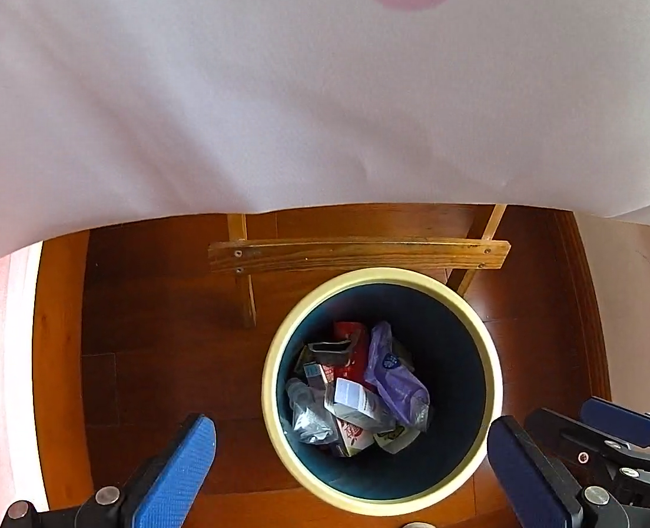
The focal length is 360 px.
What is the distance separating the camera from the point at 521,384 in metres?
0.673

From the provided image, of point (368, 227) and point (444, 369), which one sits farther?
point (368, 227)

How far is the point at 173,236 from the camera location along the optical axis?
71.3 centimetres

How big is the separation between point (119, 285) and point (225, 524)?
1.706ft

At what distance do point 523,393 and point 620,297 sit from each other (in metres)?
0.324

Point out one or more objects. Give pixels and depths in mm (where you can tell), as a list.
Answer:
- bin (493, 368): 387 mm
- white desk covering (277, 73)
- collected trash (360, 391): 505 mm
- wooden floor (148, 344): 634 mm
- wooden crossbar (354, 254)

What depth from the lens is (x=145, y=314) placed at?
652 millimetres

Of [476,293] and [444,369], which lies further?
[476,293]

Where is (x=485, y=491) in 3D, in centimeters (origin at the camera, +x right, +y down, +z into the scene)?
(32.6, 45.3, 57.6)

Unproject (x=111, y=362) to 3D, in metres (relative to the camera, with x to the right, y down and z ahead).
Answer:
(-0.429, 0.178, 0.612)

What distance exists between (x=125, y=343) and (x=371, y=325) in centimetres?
48.0

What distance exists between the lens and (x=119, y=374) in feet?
1.989

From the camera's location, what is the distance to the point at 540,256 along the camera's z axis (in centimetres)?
78.3

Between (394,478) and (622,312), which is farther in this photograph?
(622,312)

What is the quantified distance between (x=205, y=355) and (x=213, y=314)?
0.264ft

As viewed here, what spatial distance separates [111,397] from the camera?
58.8cm

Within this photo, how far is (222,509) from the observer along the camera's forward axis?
54.4cm

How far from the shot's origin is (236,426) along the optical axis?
1.988 feet
